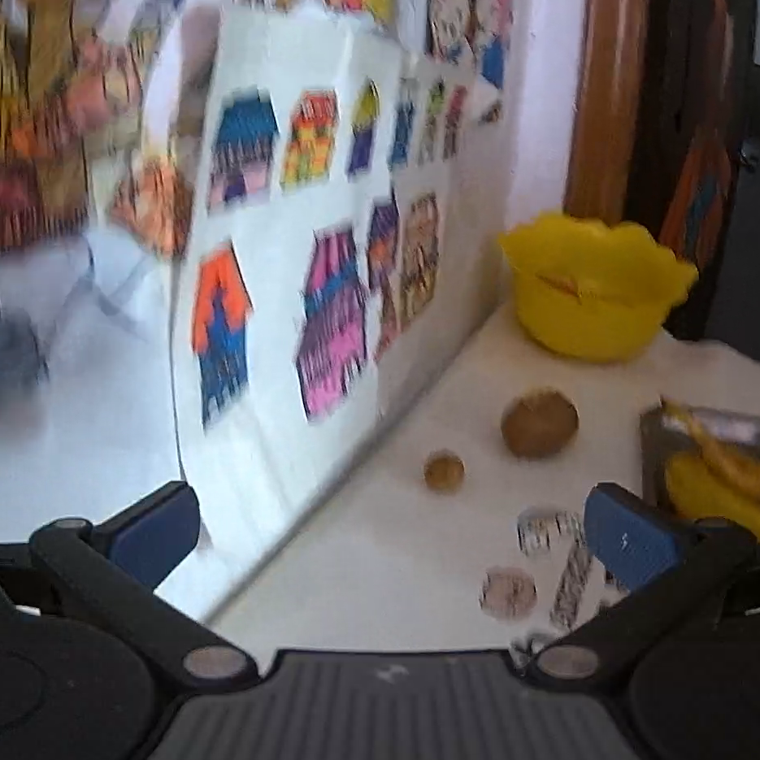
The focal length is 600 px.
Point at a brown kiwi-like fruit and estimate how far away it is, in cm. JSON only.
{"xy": [538, 423], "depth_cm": 45.4}
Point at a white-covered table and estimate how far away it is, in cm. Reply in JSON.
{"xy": [435, 558], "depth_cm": 36.2}
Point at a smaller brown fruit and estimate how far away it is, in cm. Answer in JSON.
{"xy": [444, 471], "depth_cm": 41.7}
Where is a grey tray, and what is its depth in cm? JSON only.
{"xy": [659, 436], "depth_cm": 49.5}
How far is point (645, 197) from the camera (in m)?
0.909
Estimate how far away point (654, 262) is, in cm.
65.5
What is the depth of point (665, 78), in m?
0.816
